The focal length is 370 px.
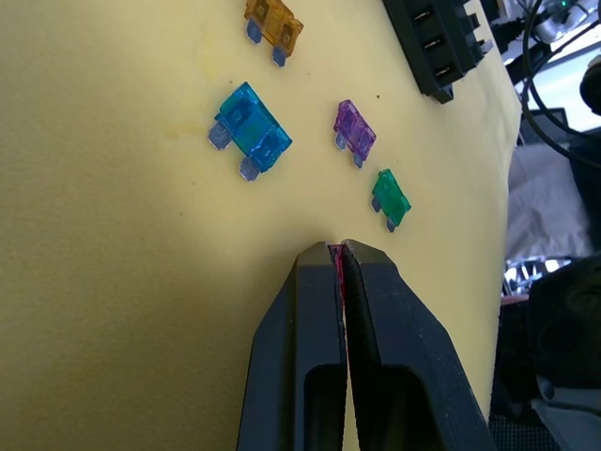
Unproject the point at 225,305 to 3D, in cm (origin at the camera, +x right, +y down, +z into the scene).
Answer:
(-1.6, 1.8, 7.9)

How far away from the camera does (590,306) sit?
0.259 metres

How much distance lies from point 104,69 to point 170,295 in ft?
0.151

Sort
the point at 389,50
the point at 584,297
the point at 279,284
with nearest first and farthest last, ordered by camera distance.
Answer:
the point at 279,284
the point at 389,50
the point at 584,297

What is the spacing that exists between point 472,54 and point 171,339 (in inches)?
8.00

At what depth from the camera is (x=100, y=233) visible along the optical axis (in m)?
0.065

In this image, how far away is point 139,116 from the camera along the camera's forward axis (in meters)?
0.075

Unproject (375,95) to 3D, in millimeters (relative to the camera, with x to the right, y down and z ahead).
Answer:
(32, -55, 158)

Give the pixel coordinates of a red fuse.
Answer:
(338, 266)

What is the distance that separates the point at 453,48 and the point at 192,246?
0.596 ft

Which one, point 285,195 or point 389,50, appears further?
point 389,50

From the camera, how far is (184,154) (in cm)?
8.1

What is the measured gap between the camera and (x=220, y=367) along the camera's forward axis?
2.93 inches

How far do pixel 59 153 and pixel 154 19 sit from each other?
4.1 centimetres

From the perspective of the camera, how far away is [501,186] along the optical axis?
297 mm

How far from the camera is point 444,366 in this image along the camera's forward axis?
60 millimetres

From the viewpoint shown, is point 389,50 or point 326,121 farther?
point 389,50

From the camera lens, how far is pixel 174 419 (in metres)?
0.066
